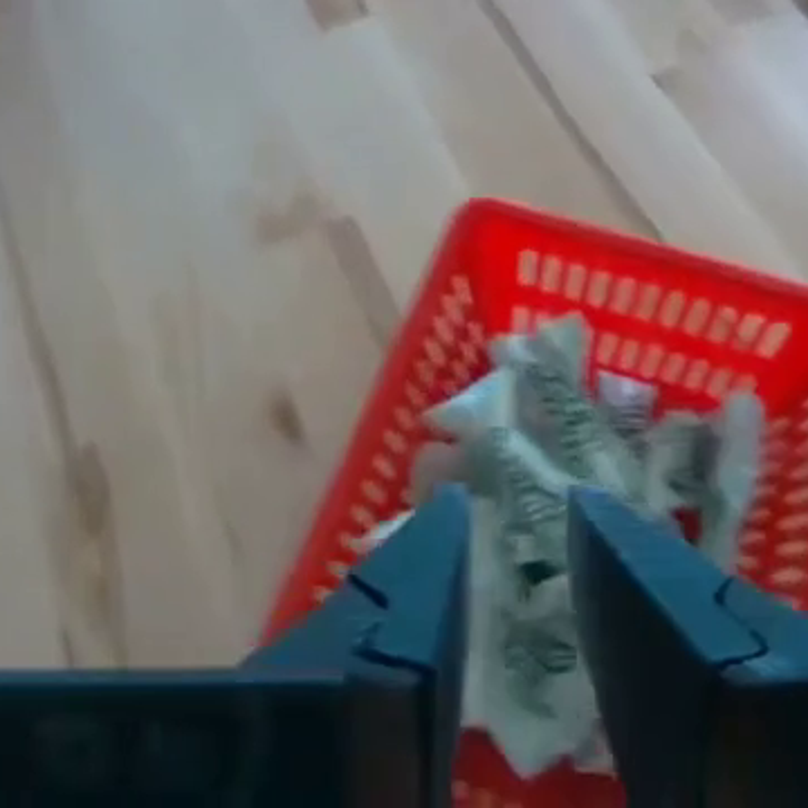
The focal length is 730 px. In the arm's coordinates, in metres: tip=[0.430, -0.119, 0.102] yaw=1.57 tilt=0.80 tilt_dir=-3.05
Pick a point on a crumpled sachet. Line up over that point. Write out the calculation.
Crumpled sachet: at (533, 539)
Going straight down, the gripper lands at: (535, 613)
Error right in the picture ≈ 0.000 m
Error up in the picture ≈ 0.016 m
Picture right, in the arm's axes = (cos(yaw), sin(yaw)) = (cos(1.57), sin(1.57)) = (0.001, 1.000)
Picture up, in the arm's axes = (-sin(yaw), cos(yaw)) = (-1.000, 0.001)
Move = error right × picture right + error up × picture up = 0.000 × (0.001, 1.000) + 0.016 × (-1.000, 0.001) = (-0.016, 0.000) m
Target = tip + move = (0.430, -0.119) + (-0.016, 0.000) = (0.414, -0.119) m
Length of the move = √((-0.016)² + 0.000²) = 0.016 m
Lined up before moving (within 0.02 m)? 0.016 < 0.02, so yes
